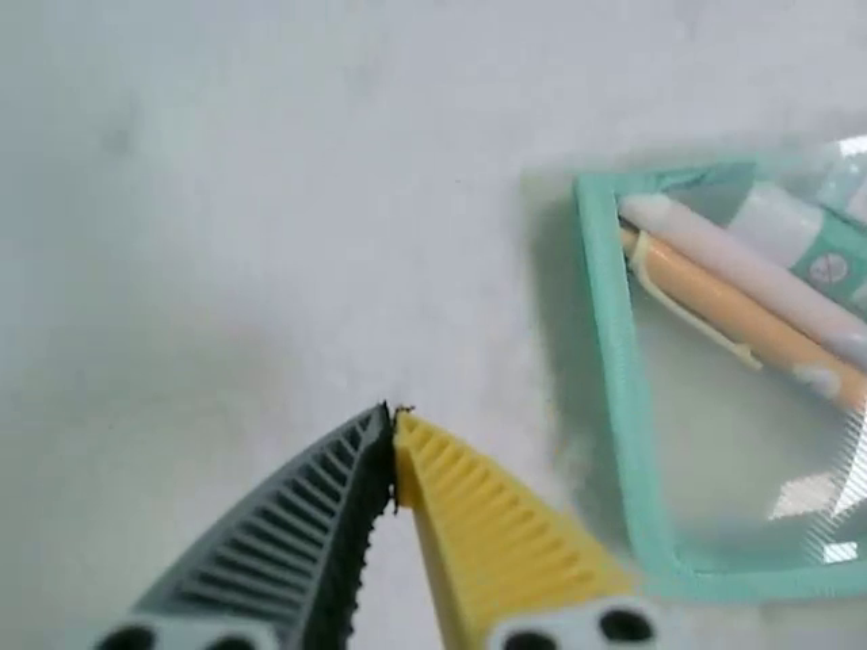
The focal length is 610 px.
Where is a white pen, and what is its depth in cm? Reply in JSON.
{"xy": [760, 279], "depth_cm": 17.1}
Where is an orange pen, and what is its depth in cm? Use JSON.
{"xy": [718, 332], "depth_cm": 18.2}
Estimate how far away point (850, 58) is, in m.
0.195
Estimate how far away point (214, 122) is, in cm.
21.7
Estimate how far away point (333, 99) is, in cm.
21.3
